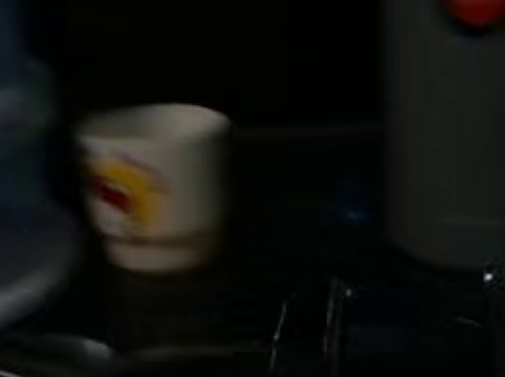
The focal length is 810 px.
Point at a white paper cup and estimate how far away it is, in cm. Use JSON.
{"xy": [153, 182], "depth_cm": 44.8}
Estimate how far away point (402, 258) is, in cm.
49.0
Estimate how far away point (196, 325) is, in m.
0.421
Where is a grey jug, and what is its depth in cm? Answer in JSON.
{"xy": [486, 20], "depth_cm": 41.6}
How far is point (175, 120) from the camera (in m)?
0.494
